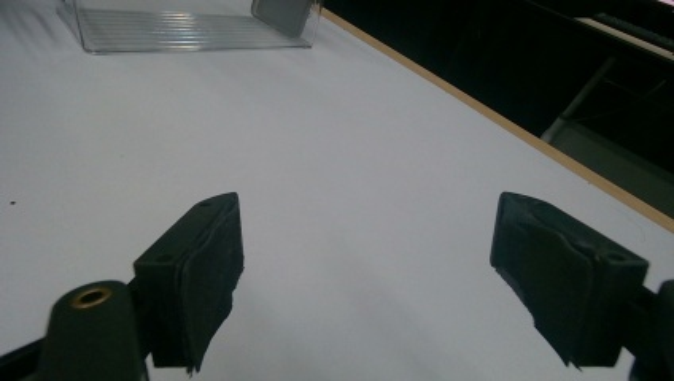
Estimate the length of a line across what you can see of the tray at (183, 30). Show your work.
Physical span ≈ 25.3 cm
Opposite edges: (69, 26), (315, 26)
Apparent span = 315 − 69 = 246 px
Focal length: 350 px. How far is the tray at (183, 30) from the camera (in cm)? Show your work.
Distance from the camera = focal length × physical span ÷ apparent span = 350 × 25.3 ÷ 246 = 36.0 cm
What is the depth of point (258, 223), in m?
0.21
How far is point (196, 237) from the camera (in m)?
0.07
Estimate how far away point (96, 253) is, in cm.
16.5
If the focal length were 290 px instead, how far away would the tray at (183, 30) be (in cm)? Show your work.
Distance from the camera = focal length × physical span ÷ apparent span = 290 × 25.3 ÷ 246 = 29.8 cm
